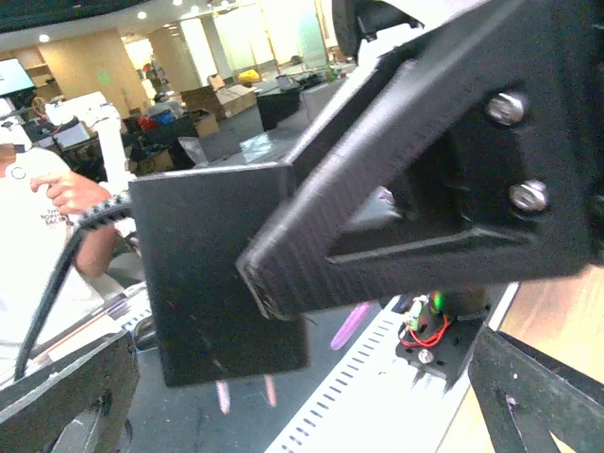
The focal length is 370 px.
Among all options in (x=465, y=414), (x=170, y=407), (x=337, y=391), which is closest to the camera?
(x=465, y=414)

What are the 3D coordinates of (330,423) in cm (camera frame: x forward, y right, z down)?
(35.5, 2.6, 18.9)

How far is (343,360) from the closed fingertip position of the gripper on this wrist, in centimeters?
34.3

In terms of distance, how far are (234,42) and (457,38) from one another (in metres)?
4.325

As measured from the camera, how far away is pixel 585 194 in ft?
0.258

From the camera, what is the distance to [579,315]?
38.6 cm

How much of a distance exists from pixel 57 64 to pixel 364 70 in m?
4.522

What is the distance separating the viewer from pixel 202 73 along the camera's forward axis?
3.922 metres

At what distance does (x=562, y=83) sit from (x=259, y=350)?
0.083 meters

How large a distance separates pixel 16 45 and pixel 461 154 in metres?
4.648

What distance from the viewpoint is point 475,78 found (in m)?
0.070

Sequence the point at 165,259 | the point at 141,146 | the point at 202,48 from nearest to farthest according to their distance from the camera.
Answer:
the point at 165,259, the point at 141,146, the point at 202,48

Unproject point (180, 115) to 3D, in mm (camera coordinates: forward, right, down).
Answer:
(3441, -1147, -1051)

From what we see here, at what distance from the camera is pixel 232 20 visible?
3796 millimetres

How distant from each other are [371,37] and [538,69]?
0.351m

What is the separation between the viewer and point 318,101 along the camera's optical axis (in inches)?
100.20

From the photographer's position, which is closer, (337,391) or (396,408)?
(396,408)

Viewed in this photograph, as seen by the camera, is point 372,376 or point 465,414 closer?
point 465,414

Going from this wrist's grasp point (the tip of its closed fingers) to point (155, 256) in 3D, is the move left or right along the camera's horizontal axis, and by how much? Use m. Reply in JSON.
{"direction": "left", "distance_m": 0.031}

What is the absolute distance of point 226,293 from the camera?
0.078 m

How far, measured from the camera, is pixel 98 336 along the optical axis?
1.861 feet

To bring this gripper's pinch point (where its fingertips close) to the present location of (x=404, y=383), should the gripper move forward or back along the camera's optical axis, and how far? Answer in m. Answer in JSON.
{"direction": "forward", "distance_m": 0.276}

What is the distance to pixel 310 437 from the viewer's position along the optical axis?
1.141ft

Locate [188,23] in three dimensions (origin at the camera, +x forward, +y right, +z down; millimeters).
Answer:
(3747, -1179, -2097)

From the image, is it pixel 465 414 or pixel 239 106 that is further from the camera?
pixel 239 106

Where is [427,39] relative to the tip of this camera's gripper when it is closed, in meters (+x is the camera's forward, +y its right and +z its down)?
(0.008, 0.035, -0.086)
